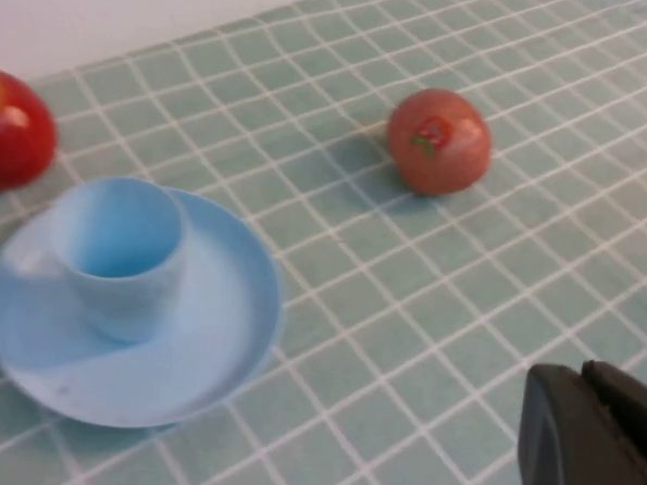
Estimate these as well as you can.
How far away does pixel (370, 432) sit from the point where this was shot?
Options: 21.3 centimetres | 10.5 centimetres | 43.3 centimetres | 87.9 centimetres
43.3 centimetres
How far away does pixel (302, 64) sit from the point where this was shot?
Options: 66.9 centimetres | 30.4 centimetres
66.9 centimetres
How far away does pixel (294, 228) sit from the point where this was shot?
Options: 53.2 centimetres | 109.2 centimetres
53.2 centimetres
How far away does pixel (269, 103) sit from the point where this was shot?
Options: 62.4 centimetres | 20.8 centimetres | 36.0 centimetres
62.4 centimetres
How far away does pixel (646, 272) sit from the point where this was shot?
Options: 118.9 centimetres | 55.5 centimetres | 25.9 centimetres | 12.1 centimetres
55.5 centimetres
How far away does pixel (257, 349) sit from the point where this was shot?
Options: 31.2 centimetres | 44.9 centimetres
44.9 centimetres
